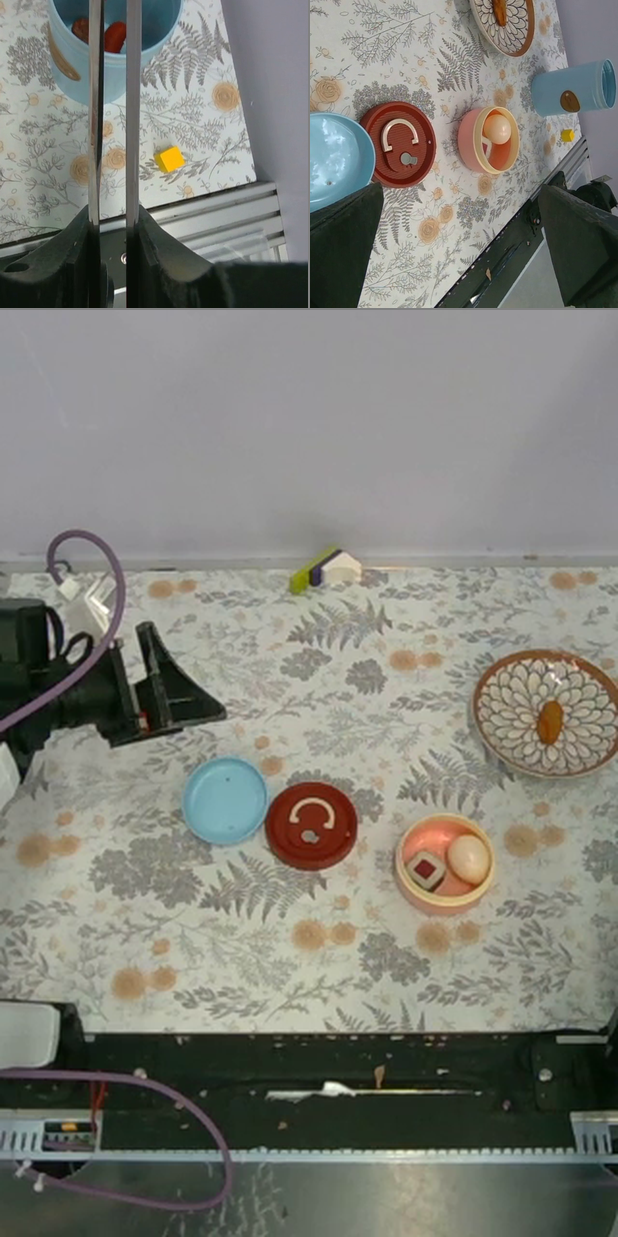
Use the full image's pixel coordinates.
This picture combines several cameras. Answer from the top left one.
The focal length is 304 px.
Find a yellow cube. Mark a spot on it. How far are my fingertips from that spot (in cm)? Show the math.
Where the fingertips would meet: pixel (113, 208), depth ≈ 14.9 cm
Yellow cube: pixel (170, 159), depth ≈ 37.1 cm
Forward = object depth - fingertip depth = 37.1 - 14.9 = 22.2 cm
Right of the fingertips ≈ 6.8 cm
Down from the fingertips ≈ -3.3 cm
Distance = sqrt(forward^2 + right^2 + down^2) = sqrt(22.2^2 + 6.8^2 + (-3.3)^2) = 23.5 cm
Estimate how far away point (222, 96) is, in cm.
41.2
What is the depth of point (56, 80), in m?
0.351
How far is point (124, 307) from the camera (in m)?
0.379
